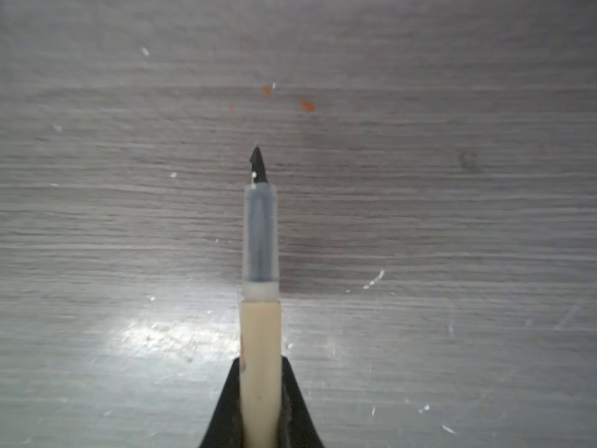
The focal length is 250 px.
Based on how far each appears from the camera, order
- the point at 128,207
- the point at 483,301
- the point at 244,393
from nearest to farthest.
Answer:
the point at 244,393, the point at 128,207, the point at 483,301

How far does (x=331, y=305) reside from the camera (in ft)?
0.40

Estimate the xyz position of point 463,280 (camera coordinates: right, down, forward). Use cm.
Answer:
(7.4, 2.4, 12.5)

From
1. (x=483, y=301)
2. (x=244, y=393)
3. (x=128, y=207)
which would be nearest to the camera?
(x=244, y=393)

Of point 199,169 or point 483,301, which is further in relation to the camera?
point 483,301

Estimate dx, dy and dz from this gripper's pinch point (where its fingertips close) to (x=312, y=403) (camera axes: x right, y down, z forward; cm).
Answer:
(1.9, 3.5, 3.6)

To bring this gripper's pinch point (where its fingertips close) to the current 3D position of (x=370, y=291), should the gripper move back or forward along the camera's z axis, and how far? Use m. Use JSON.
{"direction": "forward", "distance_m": 0.028}

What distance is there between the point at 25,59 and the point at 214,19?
0.271 feet

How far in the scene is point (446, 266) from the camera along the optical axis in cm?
12.4

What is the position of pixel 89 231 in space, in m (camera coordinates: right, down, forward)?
(-0.099, 0.003, 0.106)

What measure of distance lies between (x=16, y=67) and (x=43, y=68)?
1.2cm

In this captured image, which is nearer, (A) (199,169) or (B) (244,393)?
(B) (244,393)

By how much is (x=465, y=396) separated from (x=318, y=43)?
0.553 ft

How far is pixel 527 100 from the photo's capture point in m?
0.11

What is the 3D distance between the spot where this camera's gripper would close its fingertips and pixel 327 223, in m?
0.06

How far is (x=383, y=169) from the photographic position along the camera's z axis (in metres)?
0.11

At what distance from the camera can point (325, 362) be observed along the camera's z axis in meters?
0.13

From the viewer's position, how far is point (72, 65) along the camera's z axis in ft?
0.31

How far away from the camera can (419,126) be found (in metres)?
0.11

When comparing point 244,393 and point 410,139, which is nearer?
point 244,393

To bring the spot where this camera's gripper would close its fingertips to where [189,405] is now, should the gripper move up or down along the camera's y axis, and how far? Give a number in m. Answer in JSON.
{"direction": "down", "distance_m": 0.039}

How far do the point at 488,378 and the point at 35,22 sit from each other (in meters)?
0.25

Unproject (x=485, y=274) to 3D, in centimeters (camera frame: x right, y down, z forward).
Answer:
(8.3, 2.1, 12.6)

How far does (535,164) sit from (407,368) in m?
0.10

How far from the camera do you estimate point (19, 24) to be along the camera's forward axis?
0.09 metres

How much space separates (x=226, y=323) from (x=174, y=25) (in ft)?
0.41

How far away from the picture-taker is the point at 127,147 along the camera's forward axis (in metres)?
0.10
